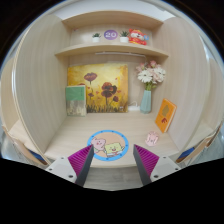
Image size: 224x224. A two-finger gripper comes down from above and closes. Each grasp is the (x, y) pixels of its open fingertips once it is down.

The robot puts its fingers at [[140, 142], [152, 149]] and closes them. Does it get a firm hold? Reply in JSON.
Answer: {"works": false, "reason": "misses"}

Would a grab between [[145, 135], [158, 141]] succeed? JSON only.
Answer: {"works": true}

